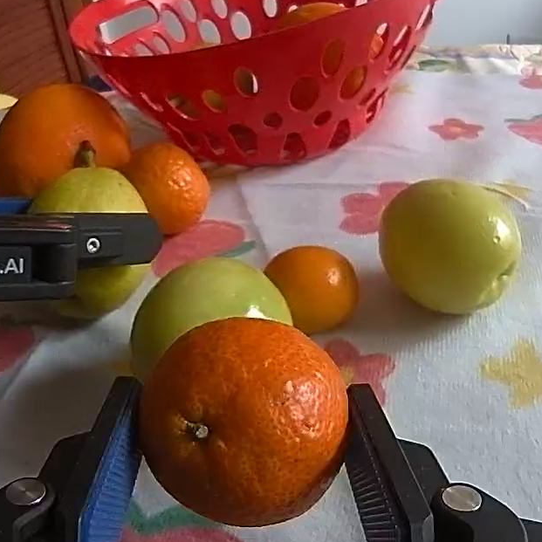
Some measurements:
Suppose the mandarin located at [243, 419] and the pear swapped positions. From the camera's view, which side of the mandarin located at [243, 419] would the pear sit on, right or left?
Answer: Right
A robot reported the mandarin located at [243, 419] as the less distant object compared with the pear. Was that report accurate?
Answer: Yes
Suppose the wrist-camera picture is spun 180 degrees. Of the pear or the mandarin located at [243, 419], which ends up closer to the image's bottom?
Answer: The pear
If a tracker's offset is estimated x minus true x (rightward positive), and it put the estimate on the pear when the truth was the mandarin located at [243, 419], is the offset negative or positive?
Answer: Negative
